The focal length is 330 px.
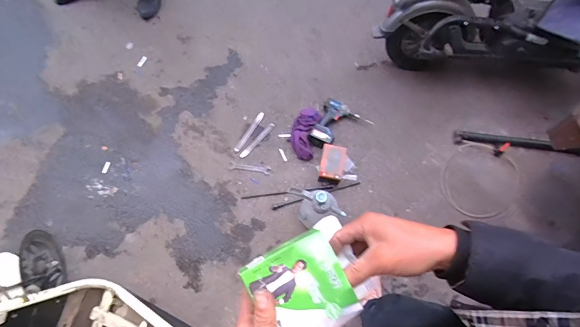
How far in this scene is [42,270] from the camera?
4.036 feet

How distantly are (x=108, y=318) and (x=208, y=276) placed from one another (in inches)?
14.67

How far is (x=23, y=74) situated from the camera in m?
1.651

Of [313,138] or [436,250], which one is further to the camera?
[313,138]

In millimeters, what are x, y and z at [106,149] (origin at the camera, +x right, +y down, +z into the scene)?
(-856, -67, 1541)

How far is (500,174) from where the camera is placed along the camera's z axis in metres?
1.550

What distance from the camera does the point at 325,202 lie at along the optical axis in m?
1.170

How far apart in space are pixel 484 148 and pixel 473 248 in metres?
1.439

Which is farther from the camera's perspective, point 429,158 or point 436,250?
point 429,158

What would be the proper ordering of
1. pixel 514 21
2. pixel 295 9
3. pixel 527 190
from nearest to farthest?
pixel 514 21, pixel 527 190, pixel 295 9

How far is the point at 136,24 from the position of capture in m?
1.799

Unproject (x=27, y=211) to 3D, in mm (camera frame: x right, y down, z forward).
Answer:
(-1154, 210, 1453)

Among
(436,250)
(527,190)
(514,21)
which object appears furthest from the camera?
(527,190)

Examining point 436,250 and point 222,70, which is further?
point 222,70

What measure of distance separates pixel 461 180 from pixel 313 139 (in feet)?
2.367

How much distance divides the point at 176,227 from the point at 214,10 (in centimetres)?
116.2

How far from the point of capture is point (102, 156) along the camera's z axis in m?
1.536

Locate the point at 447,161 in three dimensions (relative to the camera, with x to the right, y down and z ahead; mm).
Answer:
(758, -9, 1592)

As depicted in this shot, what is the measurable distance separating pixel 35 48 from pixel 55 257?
1.122 meters

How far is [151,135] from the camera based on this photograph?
1567 mm

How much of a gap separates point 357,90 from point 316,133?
13.05 inches

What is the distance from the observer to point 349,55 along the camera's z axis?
170.8 centimetres

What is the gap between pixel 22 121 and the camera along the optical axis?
5.141 ft
